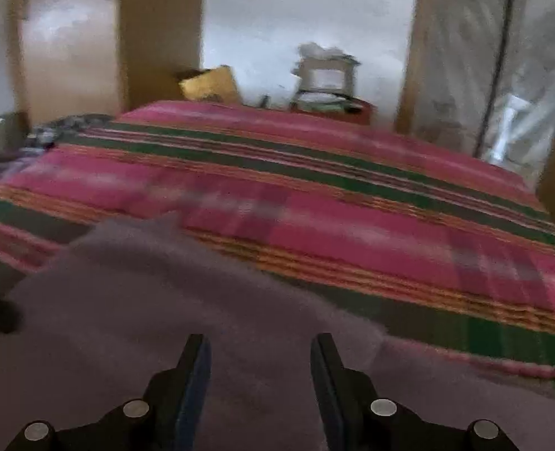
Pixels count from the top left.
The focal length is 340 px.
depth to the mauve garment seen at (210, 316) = 0.2 m.
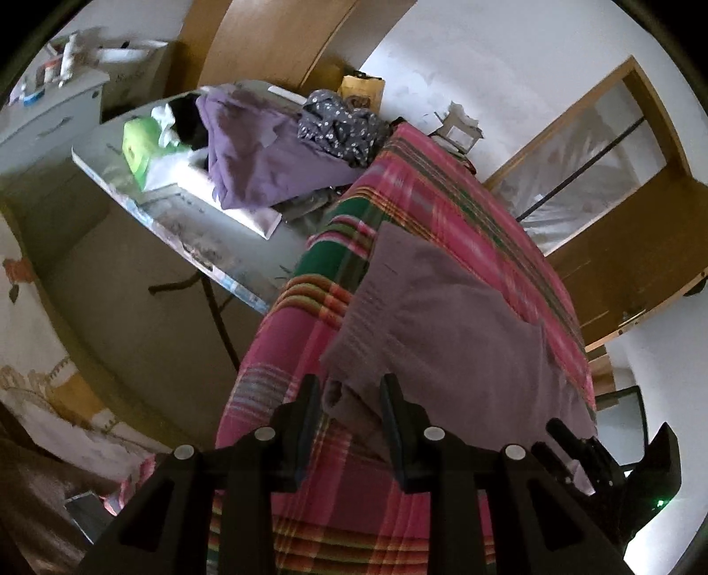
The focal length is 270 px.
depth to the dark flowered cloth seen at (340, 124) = 0.4 m.
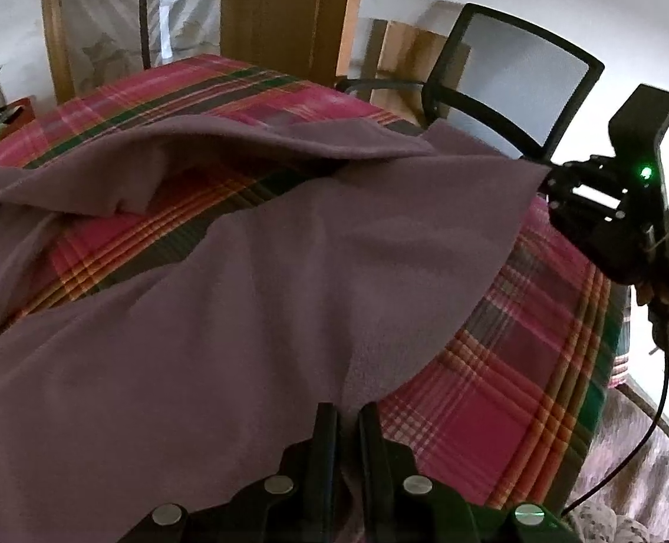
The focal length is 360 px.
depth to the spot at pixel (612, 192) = 0.2 m.
